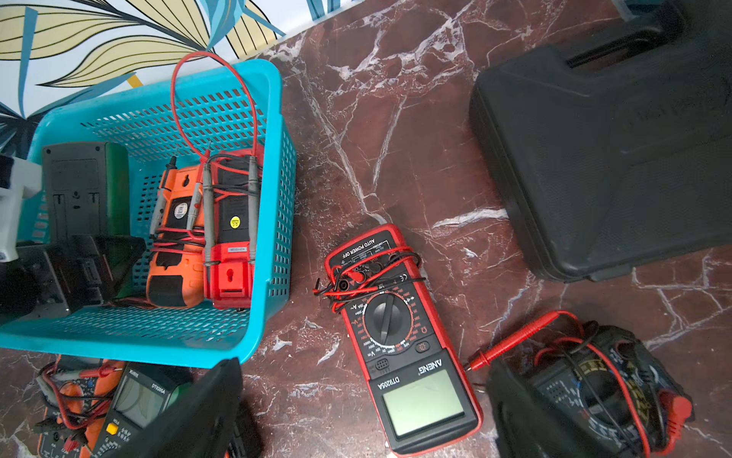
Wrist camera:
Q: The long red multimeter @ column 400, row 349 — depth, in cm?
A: 23.8 cm
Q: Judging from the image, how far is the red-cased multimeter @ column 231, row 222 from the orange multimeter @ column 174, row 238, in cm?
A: 8.3 cm
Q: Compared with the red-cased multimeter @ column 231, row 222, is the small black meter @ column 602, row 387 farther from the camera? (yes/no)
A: no
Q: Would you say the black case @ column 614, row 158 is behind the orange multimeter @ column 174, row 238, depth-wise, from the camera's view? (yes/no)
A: no
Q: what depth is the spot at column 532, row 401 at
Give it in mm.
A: 72 mm
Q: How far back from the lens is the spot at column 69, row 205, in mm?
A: 298 mm
